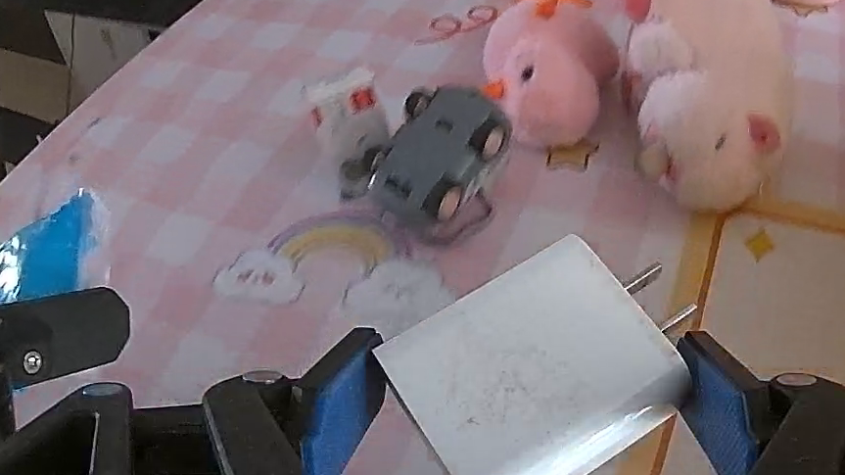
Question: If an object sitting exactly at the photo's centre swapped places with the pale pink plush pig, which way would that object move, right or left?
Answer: Right

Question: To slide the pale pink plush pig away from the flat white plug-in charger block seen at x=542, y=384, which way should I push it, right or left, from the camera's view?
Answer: Right

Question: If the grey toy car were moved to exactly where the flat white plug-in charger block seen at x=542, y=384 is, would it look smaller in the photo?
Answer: No

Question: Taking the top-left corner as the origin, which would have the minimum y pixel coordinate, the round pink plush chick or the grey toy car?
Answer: The round pink plush chick

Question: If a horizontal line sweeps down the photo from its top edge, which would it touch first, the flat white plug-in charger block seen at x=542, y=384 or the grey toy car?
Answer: The grey toy car

